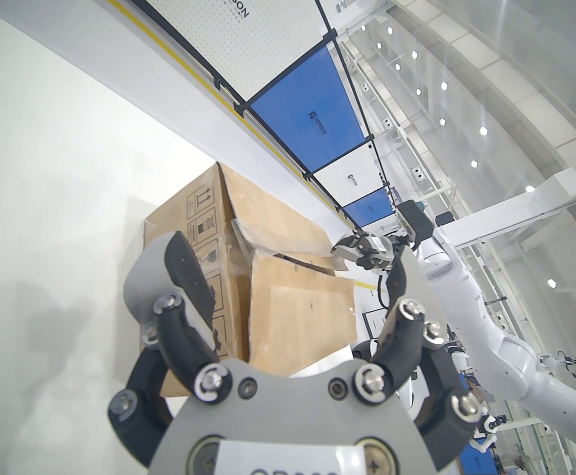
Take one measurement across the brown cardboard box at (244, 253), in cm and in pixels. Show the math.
True size ≈ 26.8 cm
Edges: (195, 180), (316, 360)
Apparent size = √((316 − 195)² + (360 − 180)²) = 217 px
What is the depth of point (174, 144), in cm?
43.1
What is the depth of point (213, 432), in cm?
5.1
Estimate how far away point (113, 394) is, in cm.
21.1
